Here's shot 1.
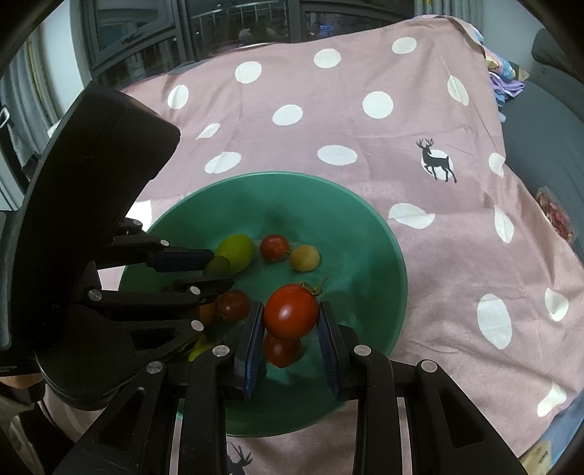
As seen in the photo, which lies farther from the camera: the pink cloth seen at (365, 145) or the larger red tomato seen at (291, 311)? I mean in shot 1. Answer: The pink cloth.
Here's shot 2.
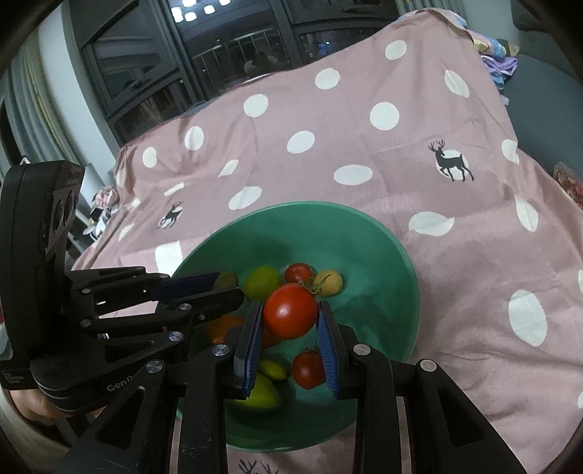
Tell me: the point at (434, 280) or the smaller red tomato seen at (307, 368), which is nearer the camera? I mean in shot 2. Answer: The smaller red tomato seen at (307, 368).
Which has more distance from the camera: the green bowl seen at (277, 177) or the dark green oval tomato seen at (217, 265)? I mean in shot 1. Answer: The green bowl.
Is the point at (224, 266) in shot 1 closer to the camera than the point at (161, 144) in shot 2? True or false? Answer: True.
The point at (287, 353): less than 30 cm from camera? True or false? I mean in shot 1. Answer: True.
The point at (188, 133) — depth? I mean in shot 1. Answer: Around 49.7 cm.
